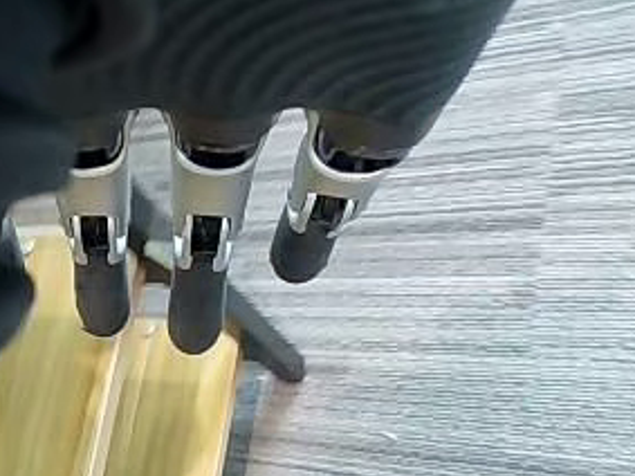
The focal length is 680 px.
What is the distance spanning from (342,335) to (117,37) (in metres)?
0.581

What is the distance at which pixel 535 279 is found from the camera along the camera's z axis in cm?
60.5

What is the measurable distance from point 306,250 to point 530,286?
0.478m

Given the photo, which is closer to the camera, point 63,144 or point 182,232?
point 63,144

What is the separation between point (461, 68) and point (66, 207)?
0.254ft

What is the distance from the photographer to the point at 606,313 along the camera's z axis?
1.904 ft

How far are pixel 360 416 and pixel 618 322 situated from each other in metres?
0.201

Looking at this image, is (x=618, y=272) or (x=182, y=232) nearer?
(x=182, y=232)

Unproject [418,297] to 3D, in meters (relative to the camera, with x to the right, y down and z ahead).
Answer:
(0.084, 0.053, 0.625)

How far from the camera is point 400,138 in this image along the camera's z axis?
4.35 inches

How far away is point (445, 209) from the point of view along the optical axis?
0.652m

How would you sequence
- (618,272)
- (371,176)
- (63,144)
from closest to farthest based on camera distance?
(63,144) < (371,176) < (618,272)

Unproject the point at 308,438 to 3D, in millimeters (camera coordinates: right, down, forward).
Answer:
(-6, 176, 597)

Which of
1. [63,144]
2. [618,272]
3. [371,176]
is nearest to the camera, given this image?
[63,144]

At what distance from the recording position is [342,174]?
12.7 cm

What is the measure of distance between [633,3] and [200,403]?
0.495 meters

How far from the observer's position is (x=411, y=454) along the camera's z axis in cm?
57.0

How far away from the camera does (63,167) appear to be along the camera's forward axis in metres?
0.060

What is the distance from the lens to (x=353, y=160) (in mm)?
121

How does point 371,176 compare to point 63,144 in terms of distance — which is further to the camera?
point 371,176

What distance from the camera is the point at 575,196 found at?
62.6 centimetres

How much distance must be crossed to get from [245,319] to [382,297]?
15.8 cm

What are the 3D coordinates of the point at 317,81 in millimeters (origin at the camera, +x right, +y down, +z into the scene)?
(-1, -16, 77)
